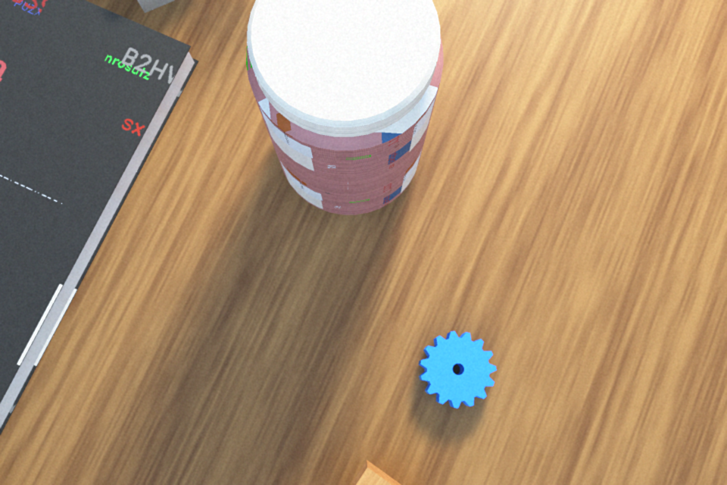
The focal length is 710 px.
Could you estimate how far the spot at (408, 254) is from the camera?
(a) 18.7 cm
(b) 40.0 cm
b

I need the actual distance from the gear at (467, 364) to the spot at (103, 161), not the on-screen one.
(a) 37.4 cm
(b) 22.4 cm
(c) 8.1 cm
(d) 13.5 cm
b

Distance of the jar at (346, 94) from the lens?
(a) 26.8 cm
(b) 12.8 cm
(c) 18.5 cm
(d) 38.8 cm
a

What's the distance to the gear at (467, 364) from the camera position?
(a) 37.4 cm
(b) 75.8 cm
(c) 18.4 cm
a

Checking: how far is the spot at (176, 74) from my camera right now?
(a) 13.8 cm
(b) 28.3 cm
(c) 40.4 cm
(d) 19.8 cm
c

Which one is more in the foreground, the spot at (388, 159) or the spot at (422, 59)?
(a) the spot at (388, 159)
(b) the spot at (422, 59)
b

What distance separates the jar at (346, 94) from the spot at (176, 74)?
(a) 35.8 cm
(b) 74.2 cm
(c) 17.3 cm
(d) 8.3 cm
c

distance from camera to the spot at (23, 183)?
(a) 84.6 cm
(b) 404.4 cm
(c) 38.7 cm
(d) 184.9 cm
c

